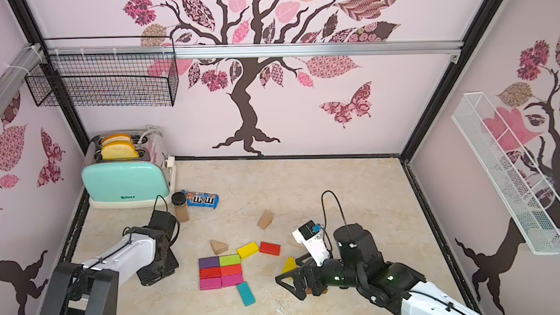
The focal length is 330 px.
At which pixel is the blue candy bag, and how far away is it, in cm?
(196, 199), 110.0 cm
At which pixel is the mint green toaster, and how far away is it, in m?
(125, 167), 0.970 m
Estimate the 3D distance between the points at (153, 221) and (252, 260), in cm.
33.9
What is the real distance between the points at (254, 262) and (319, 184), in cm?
38.2
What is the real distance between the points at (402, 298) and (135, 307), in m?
0.66
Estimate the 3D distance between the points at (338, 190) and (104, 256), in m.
0.84
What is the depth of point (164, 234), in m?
0.72
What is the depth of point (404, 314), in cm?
55.7
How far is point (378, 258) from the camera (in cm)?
62.0
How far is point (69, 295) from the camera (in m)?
0.51
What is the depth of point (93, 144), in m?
1.05
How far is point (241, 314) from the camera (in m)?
0.87
